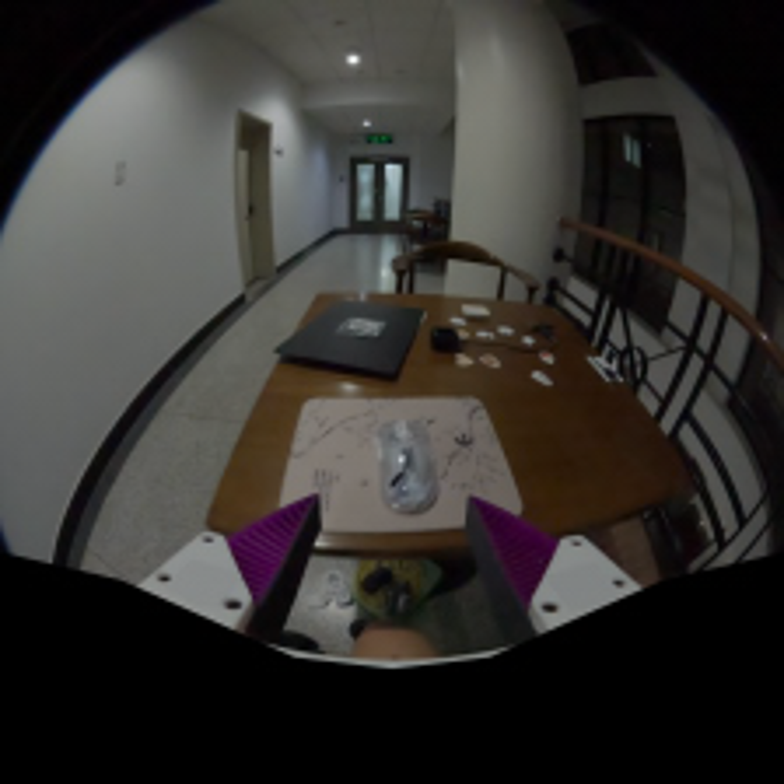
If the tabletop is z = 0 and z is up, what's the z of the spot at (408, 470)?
It's 2.6 centimeters up.
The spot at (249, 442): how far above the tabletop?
It's 0.0 centimeters up.
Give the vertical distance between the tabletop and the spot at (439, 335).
Its height is 2.7 centimeters.
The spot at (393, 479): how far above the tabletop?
It's 2.2 centimeters up.
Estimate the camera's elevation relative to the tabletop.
It's 28.2 centimeters up.
